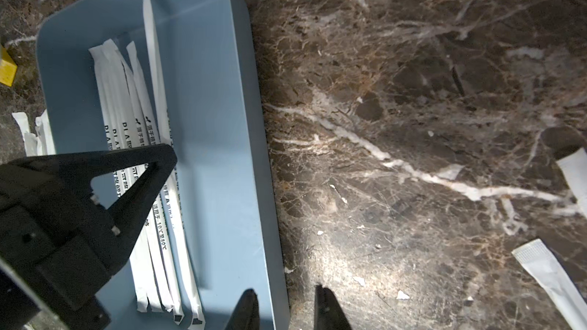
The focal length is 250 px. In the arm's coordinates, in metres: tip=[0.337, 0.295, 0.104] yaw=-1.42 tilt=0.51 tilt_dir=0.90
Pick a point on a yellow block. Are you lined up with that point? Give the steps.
Yellow block: at (7, 67)
Going straight down, the gripper lands at: (329, 220)
Offset right in the image ≈ -0.366 m
Offset up in the image ≈ 0.124 m
Image right, in the arm's axes = (cos(yaw), sin(yaw)) = (cos(-1.42), sin(-1.42)) = (0.150, -0.989)
Image up, in the arm's axes = (-sin(yaw), cos(yaw)) = (0.989, 0.150)
Move = offset right × image right + offset up × image up = -0.366 × (0.150, -0.989) + 0.124 × (0.989, 0.150) = (0.068, 0.381) m
New position = tip + move = (0.337, 0.295) + (0.068, 0.381) = (0.405, 0.676) m
Distance to move = √(0.068² + 0.381²) = 0.387 m
Lined up (within 0.02 m)? 0.387 ≥ 0.02, so no
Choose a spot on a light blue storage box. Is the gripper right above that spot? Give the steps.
Light blue storage box: at (200, 11)
Going straight down, the gripper lands at: (329, 220)
Offset right in the image ≈ -0.101 m
Offset up in the image ≈ 0.145 m
Image right, in the arm's axes = (cos(yaw), sin(yaw)) = (cos(-1.42), sin(-1.42)) = (0.150, -0.989)
Image up, in the arm's axes = (-sin(yaw), cos(yaw)) = (0.989, 0.150)
Move = offset right × image right + offset up × image up = -0.101 × (0.150, -0.989) + 0.145 × (0.989, 0.150) = (0.128, 0.122) m
New position = tip + move = (0.337, 0.295) + (0.128, 0.122) = (0.465, 0.417) m
Distance to move = √(0.128² + 0.122²) = 0.177 m
Lined up (within 0.02 m)? 0.177 ≥ 0.02, so no
